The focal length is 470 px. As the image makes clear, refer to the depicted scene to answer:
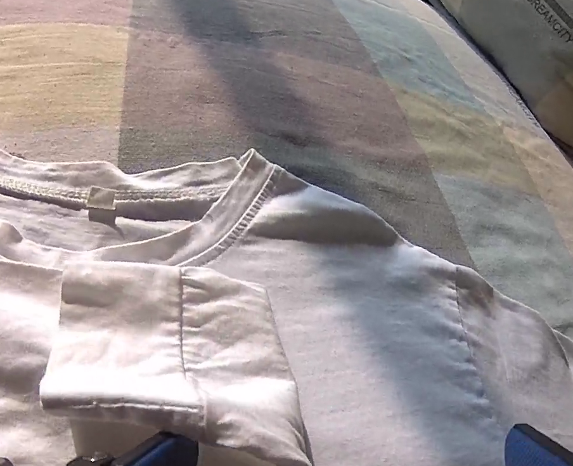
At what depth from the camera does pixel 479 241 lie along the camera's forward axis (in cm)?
34.2

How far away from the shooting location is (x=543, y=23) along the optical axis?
583 mm

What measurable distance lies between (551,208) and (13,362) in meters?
0.49

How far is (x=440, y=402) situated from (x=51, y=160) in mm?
240

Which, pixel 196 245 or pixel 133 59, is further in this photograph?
pixel 133 59

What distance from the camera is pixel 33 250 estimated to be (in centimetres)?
19.1

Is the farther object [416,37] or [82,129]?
[416,37]

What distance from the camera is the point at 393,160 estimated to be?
0.36 m

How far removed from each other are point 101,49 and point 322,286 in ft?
0.74

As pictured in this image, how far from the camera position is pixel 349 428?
0.19 m

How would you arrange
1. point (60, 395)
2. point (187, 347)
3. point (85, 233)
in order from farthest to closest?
1. point (85, 233)
2. point (187, 347)
3. point (60, 395)

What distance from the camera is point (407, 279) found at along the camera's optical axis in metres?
0.27

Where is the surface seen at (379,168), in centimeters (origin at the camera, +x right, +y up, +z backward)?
(6.6, 4.8, -34.0)

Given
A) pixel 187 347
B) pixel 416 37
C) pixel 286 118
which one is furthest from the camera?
pixel 416 37

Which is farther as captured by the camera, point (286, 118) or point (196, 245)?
point (286, 118)

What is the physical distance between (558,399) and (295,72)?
32.1cm

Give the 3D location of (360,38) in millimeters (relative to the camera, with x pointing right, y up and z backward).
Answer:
(74, 218, -490)

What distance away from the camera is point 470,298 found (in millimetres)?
284

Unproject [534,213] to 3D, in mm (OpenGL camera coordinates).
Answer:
(242, 27, -424)

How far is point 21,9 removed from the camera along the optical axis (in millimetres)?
299

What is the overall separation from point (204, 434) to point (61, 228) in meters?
0.13

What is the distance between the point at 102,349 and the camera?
137 mm

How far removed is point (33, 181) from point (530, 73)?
2.187 ft
